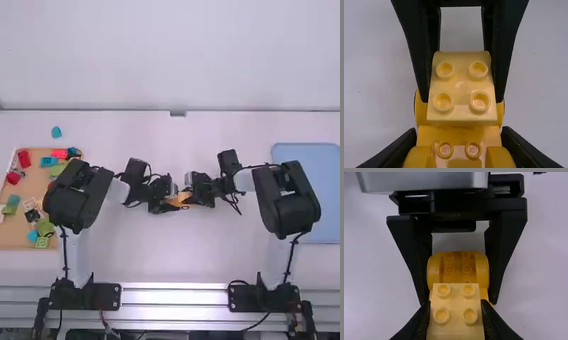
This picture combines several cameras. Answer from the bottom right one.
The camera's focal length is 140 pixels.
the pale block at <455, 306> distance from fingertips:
0.5 inches
